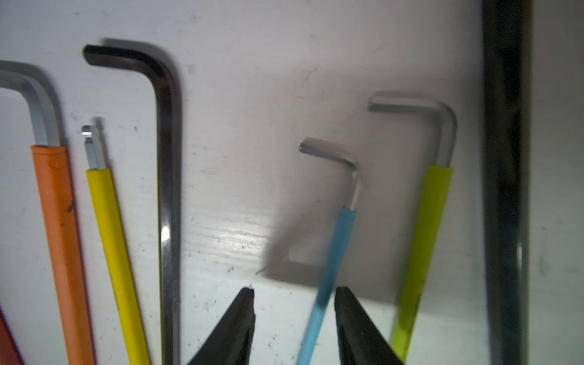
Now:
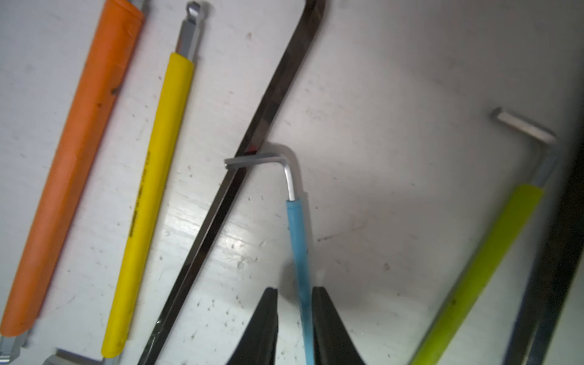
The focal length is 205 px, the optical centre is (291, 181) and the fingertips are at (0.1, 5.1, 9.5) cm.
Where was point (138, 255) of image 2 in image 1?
[131, 320]
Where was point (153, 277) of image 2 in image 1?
[151, 331]
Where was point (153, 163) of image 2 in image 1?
[109, 253]
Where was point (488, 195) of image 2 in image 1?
[402, 184]
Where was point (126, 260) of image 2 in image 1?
[124, 325]
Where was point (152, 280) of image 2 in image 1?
[152, 334]
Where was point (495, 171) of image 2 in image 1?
[399, 158]
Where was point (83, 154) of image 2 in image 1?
[69, 261]
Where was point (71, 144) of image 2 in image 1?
[58, 258]
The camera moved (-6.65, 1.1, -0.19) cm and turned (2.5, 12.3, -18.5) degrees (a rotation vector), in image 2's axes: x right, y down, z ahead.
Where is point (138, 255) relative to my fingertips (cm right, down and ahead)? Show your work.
In image 1: (131, 320)
Lens distortion: small
Without the rotation = (131, 320) rotated by (-2.5, -12.3, 18.5) degrees = (-16, 288)
Shift in x = -16 - 138 = -154 px
Pixels from centre = -16 - 291 = -307 px
Depth = (focal length * move right - pixels from centre * move ahead) / shift = (205 * (-6.65) - (-307) * (-0.19)) / (-154) = (-1363.25 - 58.33) / (-154) = -1421.58 / (-154) = 9.2 cm
Right of the camera: about -6.9 cm
Down from the camera: about 3.1 cm
From the fingertips = (right, down, depth) - fingertips = (-6.9, 3.1, 9.2) - (0.1, 5.1, 9.5) = (-7.0, -2.0, -0.3) cm
Would the fingertips close on that exact spot? no
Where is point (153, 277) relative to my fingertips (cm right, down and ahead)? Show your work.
In image 1: (151, 331)
Lens distortion: small
Without the rotation = (151, 331) rotated by (-2.5, -12.3, 18.5) degrees = (9, 308)
Shift in x = 9 - 153 = -144 px
Pixels from centre = 9 - 291 = -282 px
Depth = (focal length * move right - pixels from centre * move ahead) / shift = (205 * (-6.65) - (-282) * (-0.19)) / (-144) = (-1363.25 - 53.58) / (-144) = -1416.83 / (-144) = 9.8 cm
Right of the camera: about -6.6 cm
Down from the camera: about 4.3 cm
From the fingertips = (right, down, depth) - fingertips = (-6.6, 4.3, 9.8) - (0.1, 5.1, 9.5) = (-6.7, -0.8, 0.3) cm
Would the fingertips close on that exact spot? no
